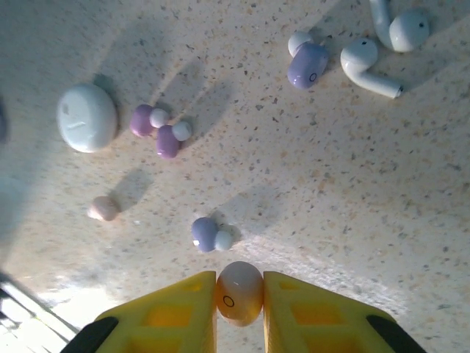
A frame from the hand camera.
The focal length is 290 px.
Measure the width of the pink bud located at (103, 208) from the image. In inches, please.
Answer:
I'd put it at 0.8 in.
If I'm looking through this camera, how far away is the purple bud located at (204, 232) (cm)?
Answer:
The depth is 17.5 cm.
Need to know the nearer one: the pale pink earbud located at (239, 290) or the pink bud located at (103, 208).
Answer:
I'd say the pale pink earbud.
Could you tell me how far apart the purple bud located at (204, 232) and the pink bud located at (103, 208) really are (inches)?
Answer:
Straight line: 3.5 in.
